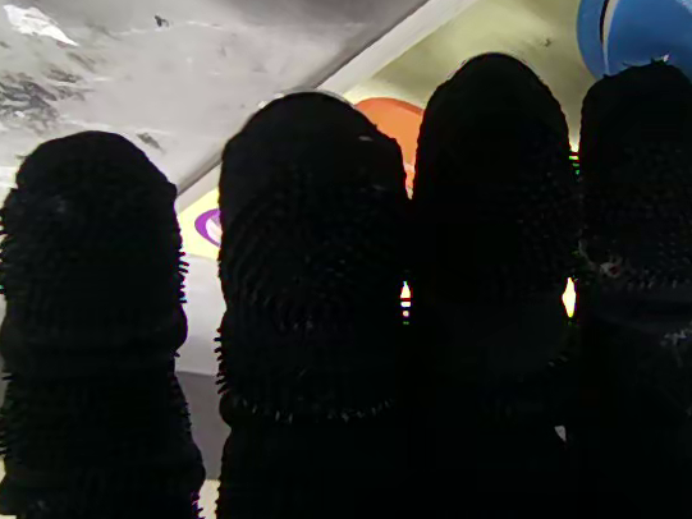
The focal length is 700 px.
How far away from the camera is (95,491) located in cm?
10.2

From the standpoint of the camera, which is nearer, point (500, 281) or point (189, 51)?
point (500, 281)

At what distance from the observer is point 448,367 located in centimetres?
9.4

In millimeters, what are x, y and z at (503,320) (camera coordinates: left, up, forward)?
(-21, -8, 89)

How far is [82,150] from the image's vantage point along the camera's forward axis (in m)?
0.098

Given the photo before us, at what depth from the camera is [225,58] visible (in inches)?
4.47

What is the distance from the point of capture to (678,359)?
92mm

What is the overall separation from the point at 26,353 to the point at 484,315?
6.1 centimetres

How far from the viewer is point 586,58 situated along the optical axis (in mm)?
94

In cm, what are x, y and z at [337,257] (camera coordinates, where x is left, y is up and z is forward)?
(0.1, 0.0, 8.4)

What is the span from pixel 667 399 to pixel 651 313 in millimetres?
13

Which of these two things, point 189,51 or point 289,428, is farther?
point 189,51

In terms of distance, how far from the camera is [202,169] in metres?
0.161

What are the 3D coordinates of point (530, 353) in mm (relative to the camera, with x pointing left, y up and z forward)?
(-25, -12, 92)

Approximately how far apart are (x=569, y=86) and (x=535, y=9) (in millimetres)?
20

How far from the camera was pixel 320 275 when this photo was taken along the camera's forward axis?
8.4cm

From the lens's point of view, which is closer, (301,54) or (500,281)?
(500,281)

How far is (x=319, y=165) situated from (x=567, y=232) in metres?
0.031

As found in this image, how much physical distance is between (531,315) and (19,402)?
7.0 cm

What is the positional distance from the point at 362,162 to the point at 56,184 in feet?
0.135

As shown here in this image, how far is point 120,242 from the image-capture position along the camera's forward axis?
0.100 m
